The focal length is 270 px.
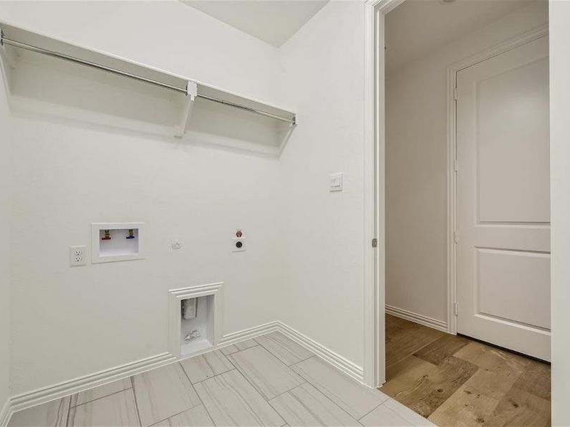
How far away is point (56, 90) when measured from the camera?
1.51 m

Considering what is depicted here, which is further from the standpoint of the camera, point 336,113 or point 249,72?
point 249,72

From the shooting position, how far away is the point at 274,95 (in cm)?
236

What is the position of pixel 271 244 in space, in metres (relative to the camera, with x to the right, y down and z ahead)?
(-0.12, 0.27, 2.31)

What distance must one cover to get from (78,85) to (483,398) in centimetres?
290

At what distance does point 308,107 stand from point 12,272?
206 cm

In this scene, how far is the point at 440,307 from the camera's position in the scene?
240 centimetres

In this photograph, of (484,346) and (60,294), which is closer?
(60,294)

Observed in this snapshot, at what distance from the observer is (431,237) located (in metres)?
2.50

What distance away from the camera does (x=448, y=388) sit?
5.17ft

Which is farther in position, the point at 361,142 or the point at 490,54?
the point at 490,54

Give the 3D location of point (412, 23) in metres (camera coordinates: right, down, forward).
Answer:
(1.03, -1.52, 2.13)

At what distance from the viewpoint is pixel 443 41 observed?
2344mm

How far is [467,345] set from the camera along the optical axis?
211 cm

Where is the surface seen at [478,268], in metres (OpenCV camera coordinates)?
(1.60, 0.46, 2.19)

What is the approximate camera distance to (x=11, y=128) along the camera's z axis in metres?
1.40

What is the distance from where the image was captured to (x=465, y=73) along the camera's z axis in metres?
2.26

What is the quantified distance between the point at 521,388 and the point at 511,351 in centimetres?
51

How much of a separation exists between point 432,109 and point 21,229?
314 cm

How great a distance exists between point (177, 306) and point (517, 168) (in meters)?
2.66

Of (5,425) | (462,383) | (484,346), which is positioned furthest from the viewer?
(484,346)

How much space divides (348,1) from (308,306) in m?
2.16

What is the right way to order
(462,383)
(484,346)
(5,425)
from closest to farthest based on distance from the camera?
(5,425) < (462,383) < (484,346)
